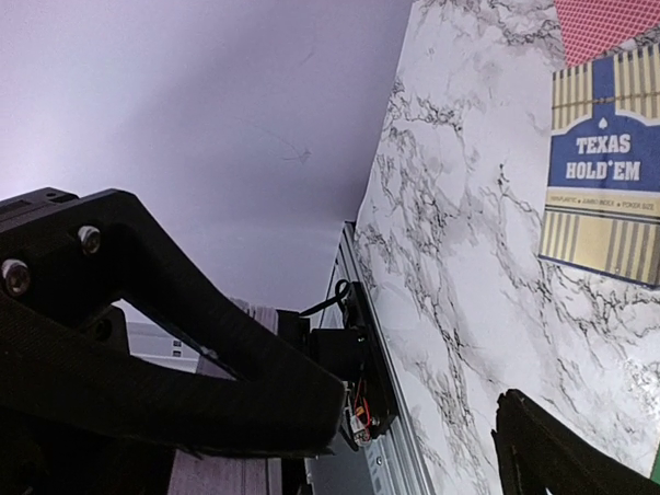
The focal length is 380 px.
To line the gripper up with the red card, it needs to move 129 mm right.
From the fingertips, the distance to the striped card box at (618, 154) comes to 134 mm.
The distance from the camera to the red card is 130 mm.
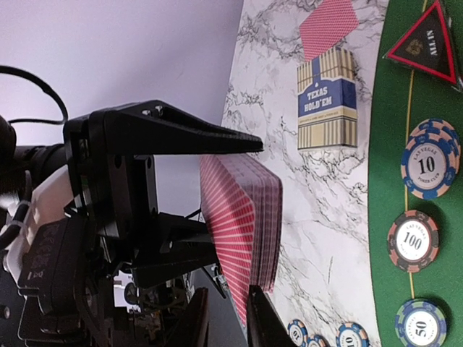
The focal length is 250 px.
To line the gripper up with the red card at (333, 19), it needs to move 112 mm right.
From the fingertips, the distance to the black triangular button comes to 184 mm.
The distance from the camera to the red card at (333, 19) is 209 mm.
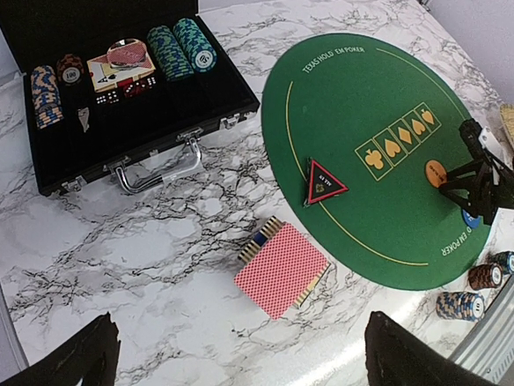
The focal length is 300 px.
To line the gripper up with the black hinged case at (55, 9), it needs to move 245 mm left.
From the fingertips, the distance to the black triangular marker button comes to 301 mm.
The distance from the camera to the black hinged case is 299 mm.
